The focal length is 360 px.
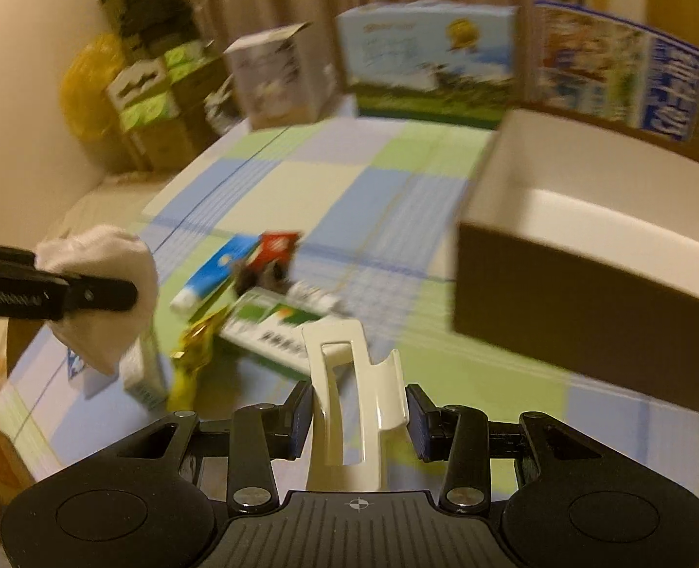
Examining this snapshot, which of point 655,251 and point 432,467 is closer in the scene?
point 432,467

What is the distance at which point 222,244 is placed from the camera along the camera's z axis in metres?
0.437

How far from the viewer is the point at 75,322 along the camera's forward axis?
169 millimetres

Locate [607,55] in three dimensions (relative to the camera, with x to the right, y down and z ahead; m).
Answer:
(0.374, -0.346, 0.354)

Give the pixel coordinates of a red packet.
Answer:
(276, 249)

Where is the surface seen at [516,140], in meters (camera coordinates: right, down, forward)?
(0.194, -0.171, 0.372)

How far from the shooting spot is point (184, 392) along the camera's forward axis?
0.292 meters

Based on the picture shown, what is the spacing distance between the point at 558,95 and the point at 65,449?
0.816 metres

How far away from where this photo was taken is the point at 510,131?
0.344 metres

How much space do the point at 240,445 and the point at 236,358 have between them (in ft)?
0.841

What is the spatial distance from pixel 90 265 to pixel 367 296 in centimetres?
23.8

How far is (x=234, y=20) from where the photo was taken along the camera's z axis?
142.5 centimetres

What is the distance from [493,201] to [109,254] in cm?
32.2

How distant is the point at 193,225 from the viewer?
48.0cm

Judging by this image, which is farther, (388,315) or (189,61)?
(189,61)

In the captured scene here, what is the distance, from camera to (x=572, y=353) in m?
0.233

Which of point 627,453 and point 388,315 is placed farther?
point 388,315

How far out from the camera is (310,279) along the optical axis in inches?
14.52

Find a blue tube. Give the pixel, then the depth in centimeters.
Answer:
(212, 274), 38.0 centimeters

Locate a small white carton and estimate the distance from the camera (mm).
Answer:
[145, 376], 272 mm

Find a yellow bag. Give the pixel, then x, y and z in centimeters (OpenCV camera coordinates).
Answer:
(86, 84), at (-110.5, -85.6, 105.9)

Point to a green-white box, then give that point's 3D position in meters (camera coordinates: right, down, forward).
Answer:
(272, 332), at (-0.063, 0.039, 0.291)

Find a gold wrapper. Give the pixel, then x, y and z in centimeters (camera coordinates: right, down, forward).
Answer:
[193,351], at (-13.5, 5.7, 29.2)
